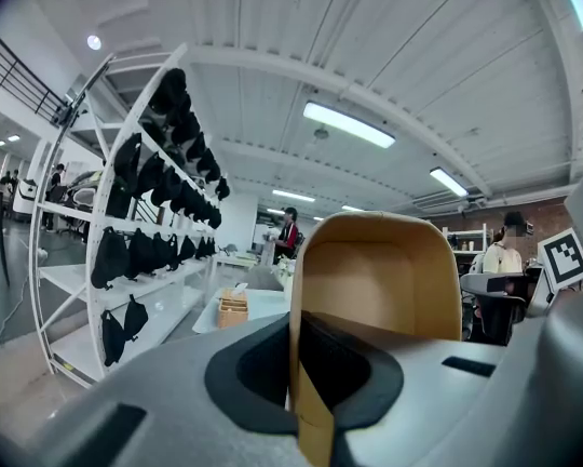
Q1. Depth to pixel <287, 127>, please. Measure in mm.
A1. 2327

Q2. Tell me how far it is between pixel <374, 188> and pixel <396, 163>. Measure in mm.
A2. 982

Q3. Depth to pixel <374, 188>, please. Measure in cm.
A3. 361.2

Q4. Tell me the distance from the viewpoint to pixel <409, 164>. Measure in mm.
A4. 2573

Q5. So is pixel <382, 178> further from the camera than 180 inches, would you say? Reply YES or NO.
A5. NO

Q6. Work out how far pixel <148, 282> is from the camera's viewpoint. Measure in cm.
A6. 83.6

